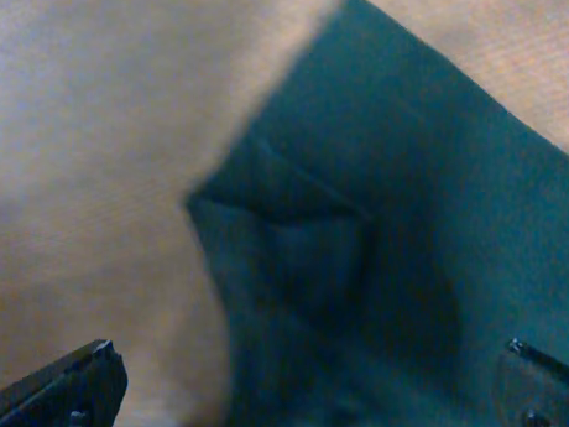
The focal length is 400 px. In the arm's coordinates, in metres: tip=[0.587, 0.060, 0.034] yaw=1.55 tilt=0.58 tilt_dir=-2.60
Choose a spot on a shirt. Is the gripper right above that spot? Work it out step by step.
Shirt: at (470, 217)
Where the gripper would land: (343, 329)
Offset right in the picture: about 0.038 m
Offset up in the picture: about 0.036 m
Picture right, in the arm's axes = (cos(yaw), sin(yaw)) = (cos(1.55), sin(1.55)) = (0.021, 1.000)
Picture up, in the arm's axes = (-sin(yaw), cos(yaw)) = (-1.000, 0.021)
Move = offset right * picture right + offset up * picture up = 0.038 * (0.021, 1.000) + 0.036 * (-1.000, 0.021) = (-0.035, 0.039) m
Goal = tip + move = (0.587, 0.060) + (-0.035, 0.039) = (0.552, 0.099) m
Distance to move = sqrt((-0.035)^2 + 0.039^2) = 0.052 m
Lined up (within 0.02 m)? 0.052 >= 0.02, so no
